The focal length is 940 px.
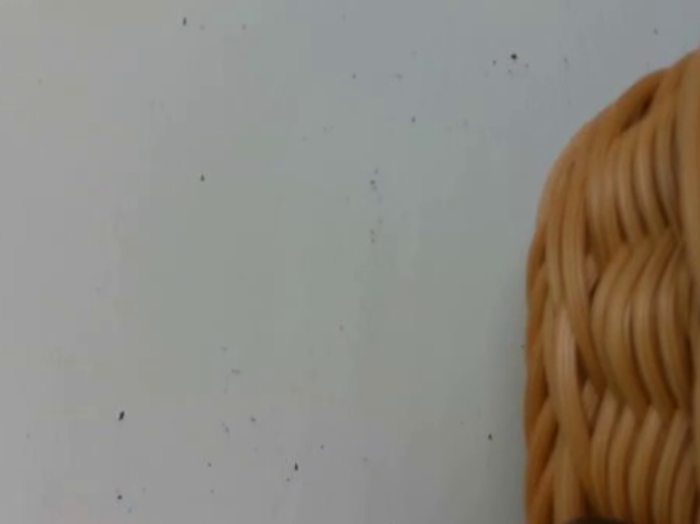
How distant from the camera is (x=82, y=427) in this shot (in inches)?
6.71

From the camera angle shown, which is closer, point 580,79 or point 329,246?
point 329,246

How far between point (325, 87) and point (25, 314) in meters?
0.076

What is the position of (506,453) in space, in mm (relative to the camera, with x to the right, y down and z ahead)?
(37, 45, 222)

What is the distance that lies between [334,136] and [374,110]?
0.038ft

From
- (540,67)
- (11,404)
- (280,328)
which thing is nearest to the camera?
(11,404)

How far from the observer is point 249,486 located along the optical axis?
18.8 centimetres

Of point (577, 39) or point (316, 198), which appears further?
point (577, 39)

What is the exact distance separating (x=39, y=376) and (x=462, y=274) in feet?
0.314

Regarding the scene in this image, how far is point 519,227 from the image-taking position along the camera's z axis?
224 millimetres

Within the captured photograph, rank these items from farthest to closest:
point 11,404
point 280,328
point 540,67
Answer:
point 540,67, point 280,328, point 11,404

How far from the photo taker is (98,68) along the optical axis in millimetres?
174

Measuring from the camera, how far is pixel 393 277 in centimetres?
20.5

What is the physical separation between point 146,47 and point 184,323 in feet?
0.171

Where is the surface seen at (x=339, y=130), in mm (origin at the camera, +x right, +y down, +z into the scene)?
(-2, -27, 199)

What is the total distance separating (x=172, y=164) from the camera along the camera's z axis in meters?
0.180

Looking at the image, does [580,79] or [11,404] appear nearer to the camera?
[11,404]

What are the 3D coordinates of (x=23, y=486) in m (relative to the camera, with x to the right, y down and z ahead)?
(-0.058, 0.040, 0.165)

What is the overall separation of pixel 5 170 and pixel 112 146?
0.020 metres

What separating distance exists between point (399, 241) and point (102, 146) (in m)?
0.067

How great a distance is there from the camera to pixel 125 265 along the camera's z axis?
17.5cm

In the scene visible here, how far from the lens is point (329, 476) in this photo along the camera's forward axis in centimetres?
19.7

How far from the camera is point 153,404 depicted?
0.177 m
